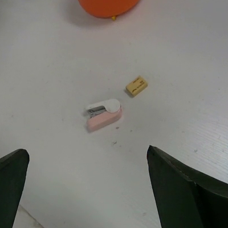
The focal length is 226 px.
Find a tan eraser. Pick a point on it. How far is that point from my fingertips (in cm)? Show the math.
Where the fingertips would meet: at (87, 152), depth ≈ 14.9 cm
Tan eraser: at (136, 86), depth ≈ 39.2 cm
Forward = object depth − fingertip depth = 39.2 − 14.9 = 24.3 cm
Right of the fingertips ≈ 7.7 cm
Down from the fingertips ≈ -8.4 cm
Distance = √(forward² + right² + down²) = √(24.3² + 7.7² + (-8.4)²) = 26.8 cm
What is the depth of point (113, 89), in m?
0.42
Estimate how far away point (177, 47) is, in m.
0.41
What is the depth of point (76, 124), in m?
0.41
